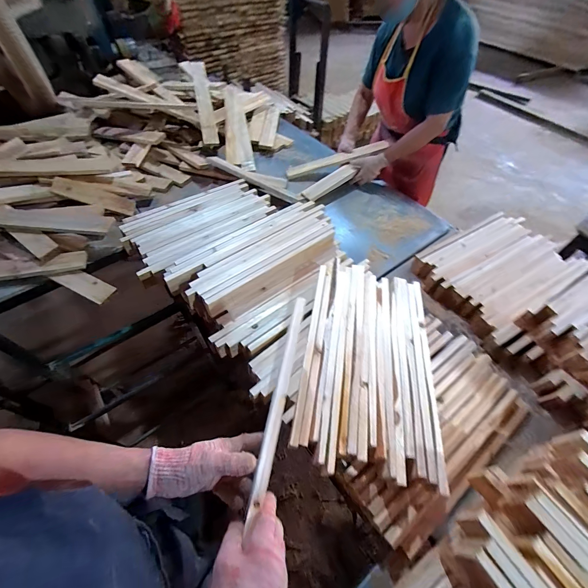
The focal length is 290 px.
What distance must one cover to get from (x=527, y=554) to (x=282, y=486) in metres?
0.959

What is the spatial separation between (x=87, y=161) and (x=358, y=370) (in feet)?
4.162

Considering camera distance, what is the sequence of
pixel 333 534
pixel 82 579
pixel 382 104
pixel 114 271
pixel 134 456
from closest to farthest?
pixel 82 579 < pixel 134 456 < pixel 333 534 < pixel 382 104 < pixel 114 271

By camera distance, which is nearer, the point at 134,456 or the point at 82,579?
the point at 82,579

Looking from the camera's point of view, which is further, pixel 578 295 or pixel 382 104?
pixel 382 104

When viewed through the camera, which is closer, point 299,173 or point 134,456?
point 134,456

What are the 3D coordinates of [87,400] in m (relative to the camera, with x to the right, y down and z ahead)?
(-0.879, 0.451, 1.237)

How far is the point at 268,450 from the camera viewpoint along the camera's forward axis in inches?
18.03

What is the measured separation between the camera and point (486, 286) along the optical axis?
954 millimetres

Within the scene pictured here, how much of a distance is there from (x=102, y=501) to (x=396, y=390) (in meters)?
0.554

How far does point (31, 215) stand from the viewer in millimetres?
1002

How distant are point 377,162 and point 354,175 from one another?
106mm

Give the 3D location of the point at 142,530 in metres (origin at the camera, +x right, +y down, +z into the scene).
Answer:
(-0.190, 0.295, 0.363)

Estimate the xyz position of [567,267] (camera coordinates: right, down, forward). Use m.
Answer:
(0.925, -0.089, 0.984)

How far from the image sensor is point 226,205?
109.3cm

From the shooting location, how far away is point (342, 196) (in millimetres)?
1271

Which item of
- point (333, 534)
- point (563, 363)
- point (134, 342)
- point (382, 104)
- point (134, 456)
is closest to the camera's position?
point (134, 456)

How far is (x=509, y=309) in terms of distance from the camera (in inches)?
35.39

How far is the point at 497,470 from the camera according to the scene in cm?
57.1

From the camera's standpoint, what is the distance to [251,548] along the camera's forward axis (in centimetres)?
37.0

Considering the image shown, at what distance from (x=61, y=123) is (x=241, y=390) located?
1.437 meters

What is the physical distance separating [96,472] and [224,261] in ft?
1.887

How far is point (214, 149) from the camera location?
138.3cm
